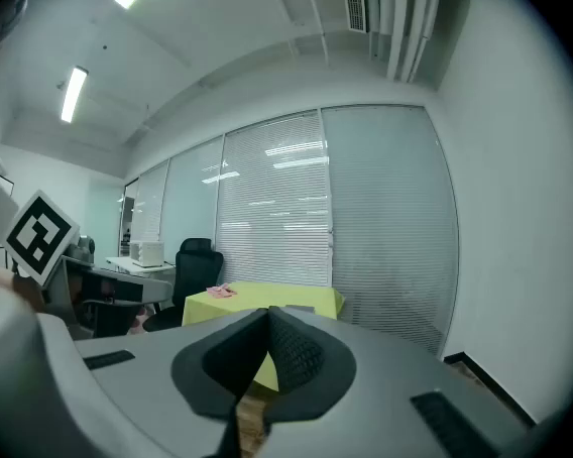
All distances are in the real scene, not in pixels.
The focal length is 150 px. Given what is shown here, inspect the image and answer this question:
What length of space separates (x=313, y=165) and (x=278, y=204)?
0.434 m

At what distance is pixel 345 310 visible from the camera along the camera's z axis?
1039 mm

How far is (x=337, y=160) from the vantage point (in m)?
1.182

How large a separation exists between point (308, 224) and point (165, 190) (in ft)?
6.580

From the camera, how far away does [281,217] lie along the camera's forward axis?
124.1cm

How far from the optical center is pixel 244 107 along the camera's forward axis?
1.521 m

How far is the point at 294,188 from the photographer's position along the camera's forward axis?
124.5 centimetres

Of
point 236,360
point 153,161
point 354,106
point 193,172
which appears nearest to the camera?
point 236,360

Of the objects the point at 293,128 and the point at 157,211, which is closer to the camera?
the point at 293,128

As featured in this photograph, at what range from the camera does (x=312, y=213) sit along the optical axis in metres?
1.181

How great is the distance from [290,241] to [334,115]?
4.091ft

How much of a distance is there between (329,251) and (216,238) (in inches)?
41.05

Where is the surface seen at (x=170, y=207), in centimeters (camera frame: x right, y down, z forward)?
(-149.1, -29.0, 165.2)

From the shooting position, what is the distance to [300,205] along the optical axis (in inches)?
47.76

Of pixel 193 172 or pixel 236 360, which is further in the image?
pixel 193 172

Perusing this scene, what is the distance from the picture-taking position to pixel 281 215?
4.076 ft

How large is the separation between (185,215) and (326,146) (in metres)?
1.659

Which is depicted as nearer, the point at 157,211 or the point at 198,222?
the point at 198,222

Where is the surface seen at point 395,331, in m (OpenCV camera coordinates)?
(0.852, 0.770, 0.907)

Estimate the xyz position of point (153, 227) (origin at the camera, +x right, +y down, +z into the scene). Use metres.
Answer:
(-1.896, -0.028, 1.729)

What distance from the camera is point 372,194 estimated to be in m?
1.083

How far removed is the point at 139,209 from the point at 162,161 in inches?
36.59

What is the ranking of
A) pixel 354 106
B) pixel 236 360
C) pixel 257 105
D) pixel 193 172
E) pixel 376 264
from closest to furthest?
pixel 236 360, pixel 376 264, pixel 354 106, pixel 257 105, pixel 193 172
